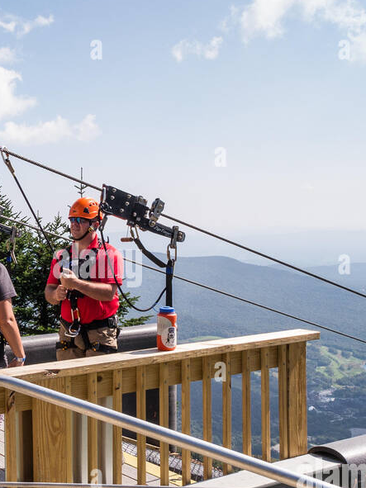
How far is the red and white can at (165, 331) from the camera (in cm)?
472.3
